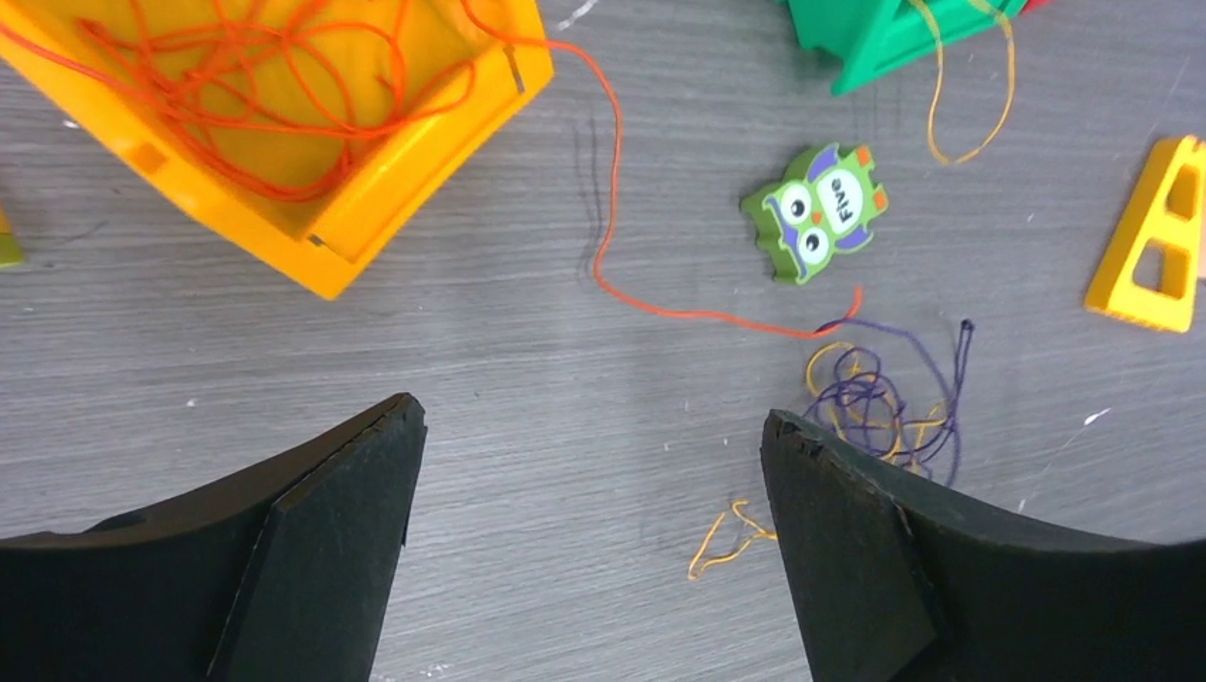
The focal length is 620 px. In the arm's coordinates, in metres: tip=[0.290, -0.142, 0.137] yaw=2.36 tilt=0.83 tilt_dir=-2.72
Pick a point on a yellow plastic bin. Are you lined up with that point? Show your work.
Yellow plastic bin: pixel (320, 237)
Spot straight below the gripper: (488, 353)
Error right in the picture ≈ -0.063 m
Error up in the picture ≈ 0.046 m
Picture right, in the arm's axes = (cos(yaw), sin(yaw)) = (cos(2.36), sin(2.36)) = (-0.710, 0.704)
Picture up, in the arm's axes = (-sin(yaw), cos(yaw)) = (-0.704, -0.710)
Move = error right × picture right + error up × picture up = -0.063 × (-0.710, 0.704) + 0.046 × (-0.704, -0.710) = (0.012, -0.077) m
Target = tip + move = (0.290, -0.142) + (0.012, -0.077) = (0.302, -0.219) m
Length of the move = √(0.012² + (-0.077)²) = 0.078 m
Lined up (within 0.02 m)? 0.078 ≥ 0.02, so no
